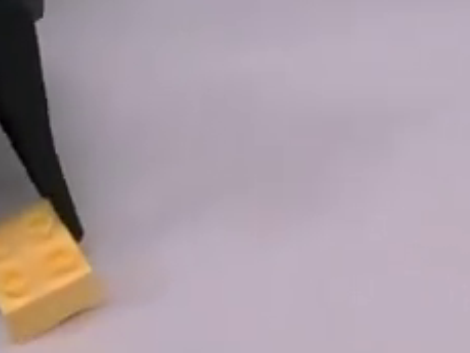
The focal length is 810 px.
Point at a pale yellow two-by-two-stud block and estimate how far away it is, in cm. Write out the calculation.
Location: (40, 276)
Edge pixels: (13, 218), (60, 320)
Apparent size = √((60 − 13)² + (320 − 218)²) = 112 px
Actual size ≈ 3.8 cm
Depth = focal length × actual size ÷ apparent size = 810 × 3.8 ÷ 112 = 27.5 cm
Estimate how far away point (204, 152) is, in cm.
32.8
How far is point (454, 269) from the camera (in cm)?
30.5
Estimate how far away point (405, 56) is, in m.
0.375
